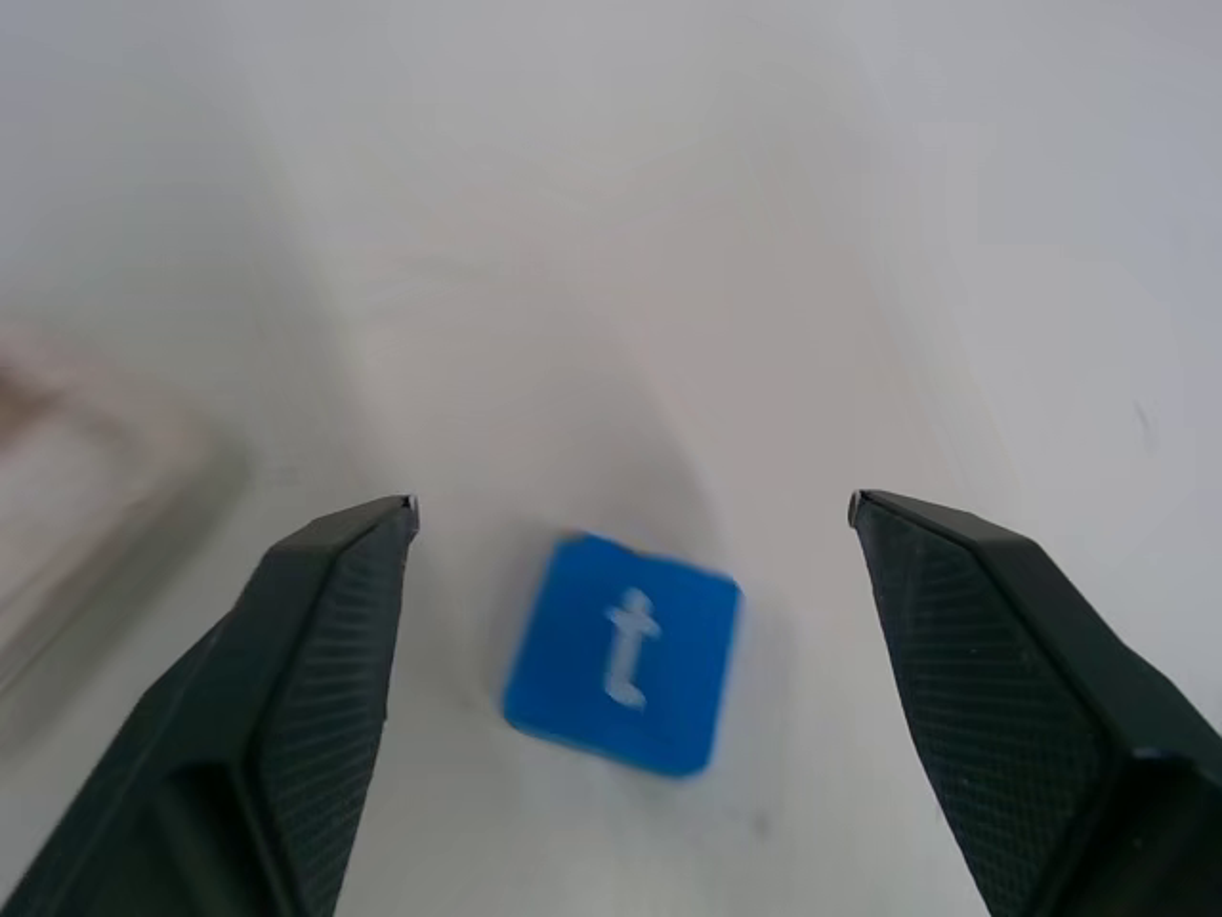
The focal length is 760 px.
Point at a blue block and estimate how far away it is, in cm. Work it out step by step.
Location: (631, 635)
Opposite edges: (599, 752), (659, 559)
Size in the image = √((659 − 599)² + (752 − 559)²) = 202 px
Actual size ≈ 3.1 cm
Depth = focal length × actual size ÷ size in the image = 760 × 3.1 ÷ 202 = 11.7 cm
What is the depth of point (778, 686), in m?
0.12
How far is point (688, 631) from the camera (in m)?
0.12
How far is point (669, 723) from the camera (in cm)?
11.1
